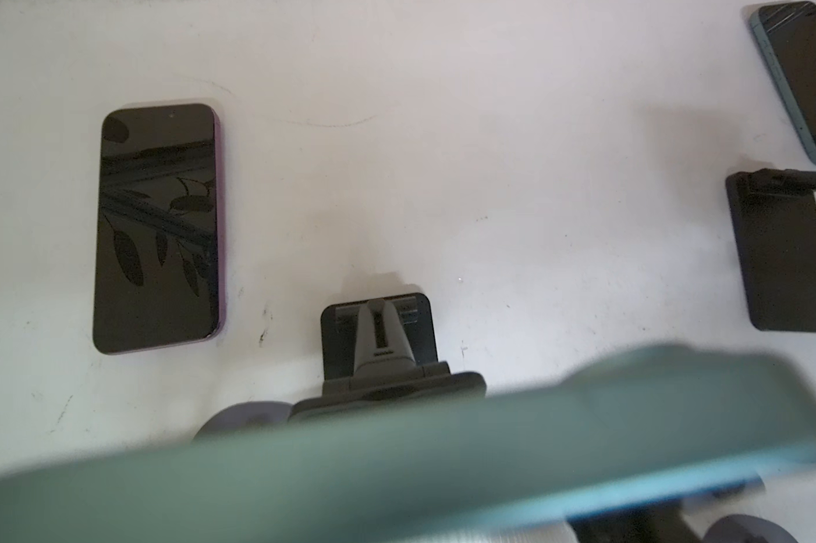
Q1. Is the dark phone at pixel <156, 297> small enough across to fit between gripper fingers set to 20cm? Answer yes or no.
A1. yes

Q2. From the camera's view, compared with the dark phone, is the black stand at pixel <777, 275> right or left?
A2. right

